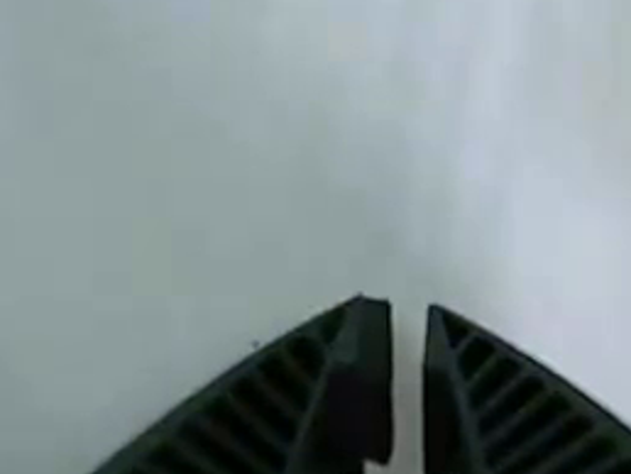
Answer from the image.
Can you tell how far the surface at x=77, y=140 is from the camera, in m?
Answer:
0.156 metres
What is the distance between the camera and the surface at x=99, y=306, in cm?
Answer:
15.7 centimetres
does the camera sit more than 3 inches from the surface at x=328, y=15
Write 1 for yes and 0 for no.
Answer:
1
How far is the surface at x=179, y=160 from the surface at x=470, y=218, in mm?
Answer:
41 millimetres
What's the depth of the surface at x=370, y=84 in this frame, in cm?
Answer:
14.1 centimetres
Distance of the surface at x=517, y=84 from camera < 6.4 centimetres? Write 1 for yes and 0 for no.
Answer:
0
